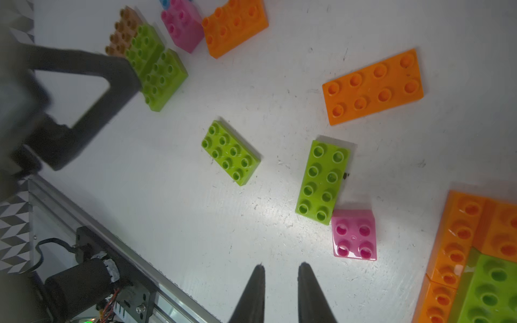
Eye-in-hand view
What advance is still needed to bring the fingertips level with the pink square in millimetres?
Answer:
40 mm
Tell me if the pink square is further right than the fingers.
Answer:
Yep
